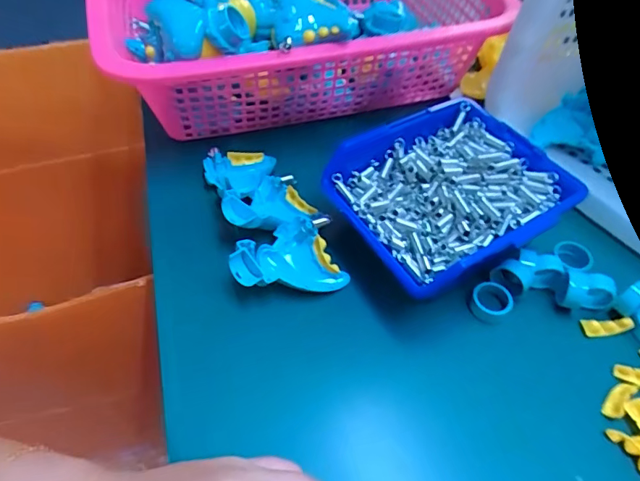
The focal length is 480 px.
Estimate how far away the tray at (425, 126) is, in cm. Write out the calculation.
Endpoints: (379, 259), (523, 136)
Actual size ~ 13.3 cm
Apparent size = sqrt((523 - 379)**2 + (259 - 136)**2) = 189 px
Distance = focal length * actual size / apparent size = 480 * 13.3 / 189 = 33.8 cm
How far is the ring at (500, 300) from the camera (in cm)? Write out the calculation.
Endpoints: (472, 298), (513, 298)
Actual size ~ 2.7 cm
Apparent size = 513 - 472 = 41 px
Distance = focal length * actual size / apparent size = 480 * 2.7 / 41 = 31.6 cm
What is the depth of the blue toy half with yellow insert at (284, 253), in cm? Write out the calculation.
Endpoints: (231, 274), (349, 274)
Actual size ~ 7.9 cm
Apparent size = 349 - 231 = 118 px
Distance = focal length * actual size / apparent size = 480 * 7.9 / 118 = 32.1 cm
